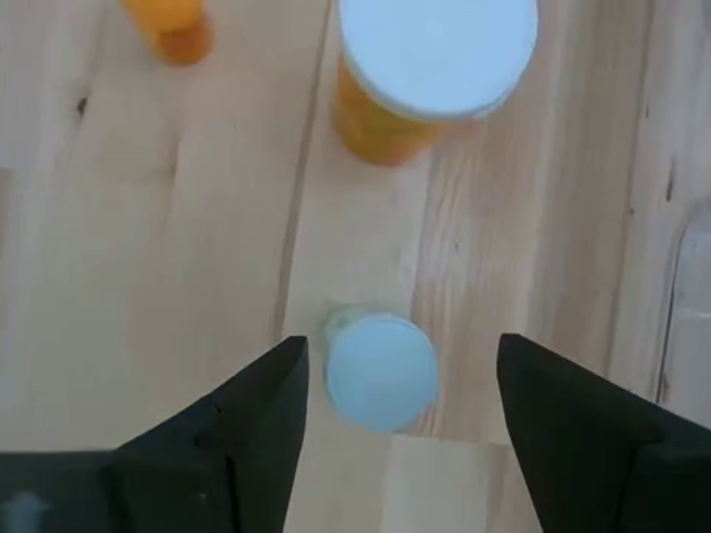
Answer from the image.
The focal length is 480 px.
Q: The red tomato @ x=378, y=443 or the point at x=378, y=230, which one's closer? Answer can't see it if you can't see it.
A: can't see it
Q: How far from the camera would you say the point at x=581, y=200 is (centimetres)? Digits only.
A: 18.1
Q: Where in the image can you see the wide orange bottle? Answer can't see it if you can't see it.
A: x=434, y=67
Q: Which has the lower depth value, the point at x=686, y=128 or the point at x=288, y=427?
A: point at x=288, y=427
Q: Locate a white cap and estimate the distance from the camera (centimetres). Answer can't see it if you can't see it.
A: x=382, y=369, 11.0 cm
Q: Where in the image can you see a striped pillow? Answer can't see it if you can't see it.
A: can't see it
